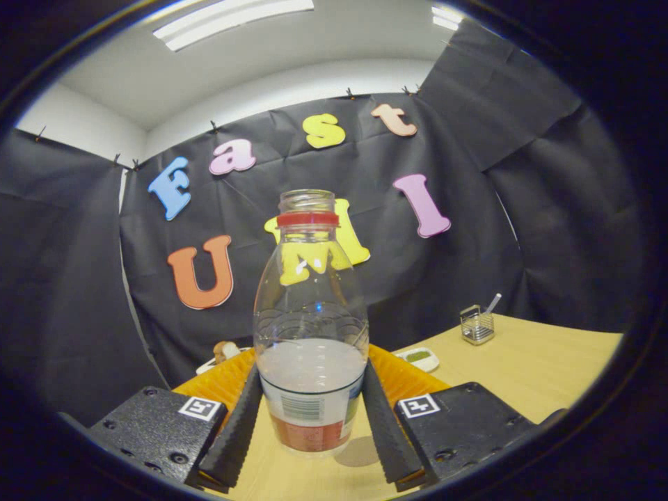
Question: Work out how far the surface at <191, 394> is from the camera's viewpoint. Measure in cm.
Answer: 6.7 centimeters

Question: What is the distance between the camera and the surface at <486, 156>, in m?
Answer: 0.840 meters

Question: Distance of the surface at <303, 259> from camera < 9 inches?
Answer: yes

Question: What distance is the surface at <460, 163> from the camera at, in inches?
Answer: 36.5 inches

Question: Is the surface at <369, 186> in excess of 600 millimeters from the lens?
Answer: yes

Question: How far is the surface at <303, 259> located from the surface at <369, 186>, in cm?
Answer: 86.1 centimeters

